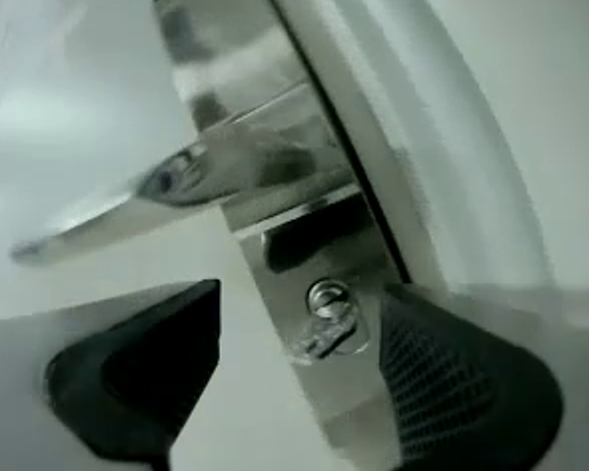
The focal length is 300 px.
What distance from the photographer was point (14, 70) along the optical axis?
0.194 meters

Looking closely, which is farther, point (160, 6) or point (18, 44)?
point (18, 44)

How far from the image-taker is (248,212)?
14.2cm

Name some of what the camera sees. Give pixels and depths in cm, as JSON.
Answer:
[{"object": "lever handle", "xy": [128, 196], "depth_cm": 8.9}, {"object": "steel lock plate", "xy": [246, 68], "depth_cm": 13.3}, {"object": "small key", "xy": [336, 334], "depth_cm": 15.0}]

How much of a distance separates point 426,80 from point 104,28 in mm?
216

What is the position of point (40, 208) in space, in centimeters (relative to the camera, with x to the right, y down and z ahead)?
(-20.9, -0.9, 20.8)

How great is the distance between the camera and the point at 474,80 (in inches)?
3.31

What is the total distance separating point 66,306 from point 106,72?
0.613ft

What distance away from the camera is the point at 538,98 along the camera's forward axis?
0.249 ft

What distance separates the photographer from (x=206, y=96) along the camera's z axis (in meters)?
0.144

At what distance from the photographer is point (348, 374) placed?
0.505ft

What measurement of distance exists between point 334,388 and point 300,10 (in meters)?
0.195

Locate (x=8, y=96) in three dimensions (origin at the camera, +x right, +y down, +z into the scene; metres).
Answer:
(-0.278, -0.111, 0.201)

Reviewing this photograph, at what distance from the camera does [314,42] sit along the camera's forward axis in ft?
0.409

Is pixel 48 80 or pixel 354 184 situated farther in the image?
pixel 48 80

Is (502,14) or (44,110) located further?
(44,110)

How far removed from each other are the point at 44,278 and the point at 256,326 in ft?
0.645

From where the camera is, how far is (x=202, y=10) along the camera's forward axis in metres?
0.132
